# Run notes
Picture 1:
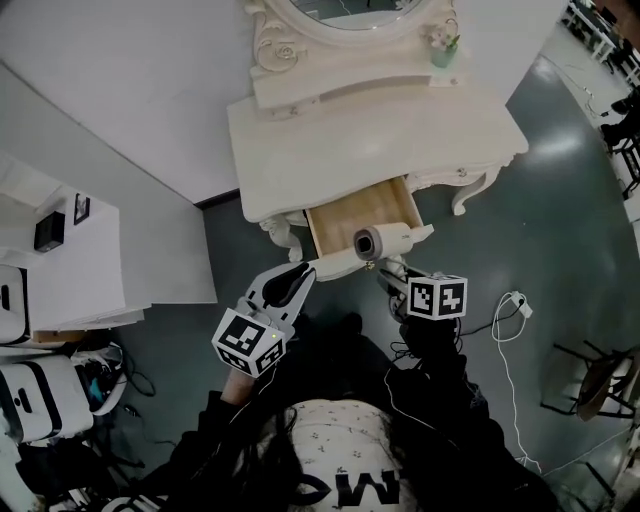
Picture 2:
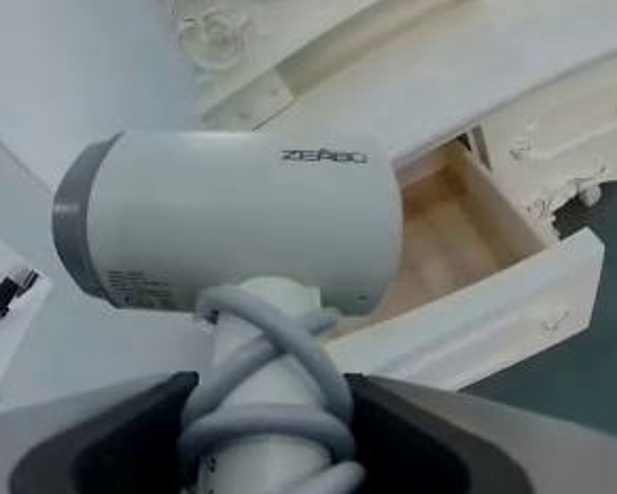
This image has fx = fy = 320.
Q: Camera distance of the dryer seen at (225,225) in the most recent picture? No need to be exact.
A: 10cm
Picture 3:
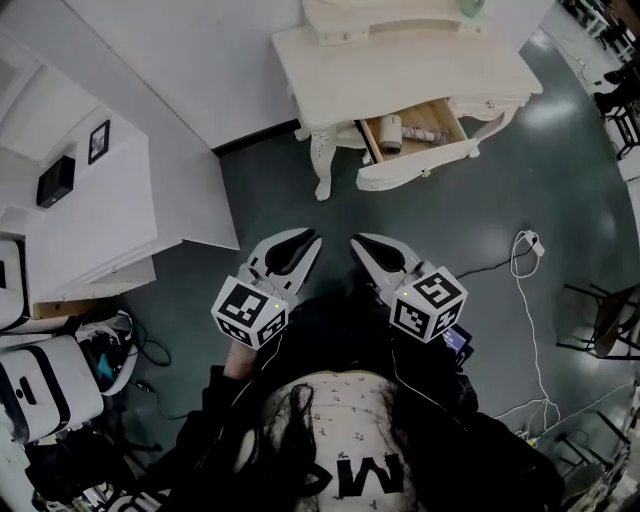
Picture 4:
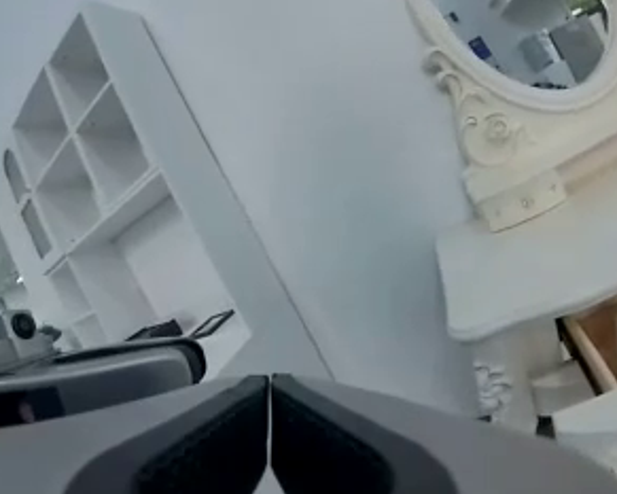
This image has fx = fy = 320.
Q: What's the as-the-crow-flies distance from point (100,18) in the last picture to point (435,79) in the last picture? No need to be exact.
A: 99cm
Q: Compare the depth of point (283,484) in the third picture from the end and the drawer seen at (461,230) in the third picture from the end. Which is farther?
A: The drawer seen at (461,230) in the third picture from the end
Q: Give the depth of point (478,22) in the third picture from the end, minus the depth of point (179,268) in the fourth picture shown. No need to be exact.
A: -77cm
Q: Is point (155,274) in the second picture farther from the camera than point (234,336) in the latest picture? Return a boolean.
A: False
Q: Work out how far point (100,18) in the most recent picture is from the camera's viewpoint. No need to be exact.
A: 71cm
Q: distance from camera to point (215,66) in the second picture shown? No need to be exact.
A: 56cm
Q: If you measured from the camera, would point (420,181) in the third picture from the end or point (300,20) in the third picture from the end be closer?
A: Point (420,181) in the third picture from the end
